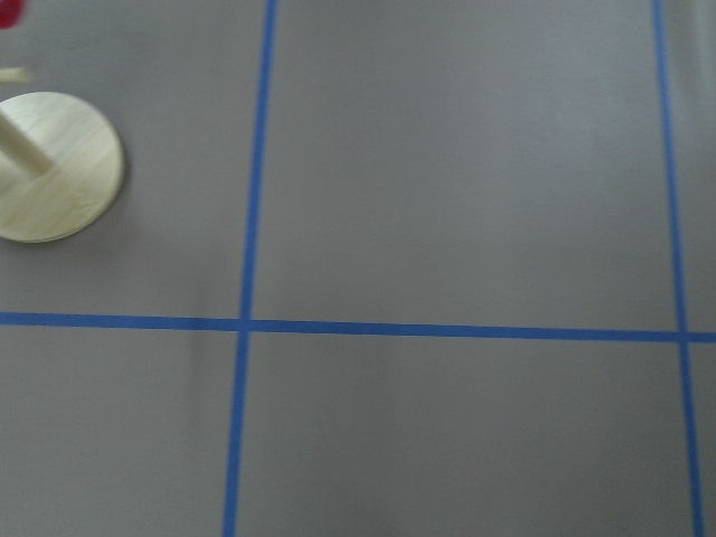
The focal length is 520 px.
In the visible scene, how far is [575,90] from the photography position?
52.3 centimetres

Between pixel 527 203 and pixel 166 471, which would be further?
pixel 527 203

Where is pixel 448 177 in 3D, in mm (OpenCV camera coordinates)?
(83, -88, 486)

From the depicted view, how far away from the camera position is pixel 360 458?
428 mm

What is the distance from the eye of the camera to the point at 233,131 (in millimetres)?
463

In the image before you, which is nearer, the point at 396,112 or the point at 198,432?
the point at 198,432

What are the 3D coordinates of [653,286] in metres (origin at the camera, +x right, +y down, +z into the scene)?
(0.282, 0.015, 0.495)

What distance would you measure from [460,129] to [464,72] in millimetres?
61

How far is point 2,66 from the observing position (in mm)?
443

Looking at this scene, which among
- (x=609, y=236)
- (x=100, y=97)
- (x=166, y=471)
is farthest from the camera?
(x=609, y=236)

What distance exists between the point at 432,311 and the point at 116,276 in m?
0.27

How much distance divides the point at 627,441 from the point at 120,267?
463 millimetres

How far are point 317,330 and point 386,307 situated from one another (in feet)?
0.21

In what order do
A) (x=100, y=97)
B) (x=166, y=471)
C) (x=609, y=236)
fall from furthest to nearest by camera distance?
(x=609, y=236) > (x=100, y=97) > (x=166, y=471)

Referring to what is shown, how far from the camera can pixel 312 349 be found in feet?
1.44

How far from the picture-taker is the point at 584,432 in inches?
18.08

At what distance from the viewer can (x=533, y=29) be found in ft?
1.74

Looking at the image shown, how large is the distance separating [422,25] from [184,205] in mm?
289

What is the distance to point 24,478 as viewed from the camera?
0.39 m

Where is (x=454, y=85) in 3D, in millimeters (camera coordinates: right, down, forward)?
(93, -180, 504)

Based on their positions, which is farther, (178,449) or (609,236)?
(609,236)

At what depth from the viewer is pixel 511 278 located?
476mm

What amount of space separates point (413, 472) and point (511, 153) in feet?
1.00
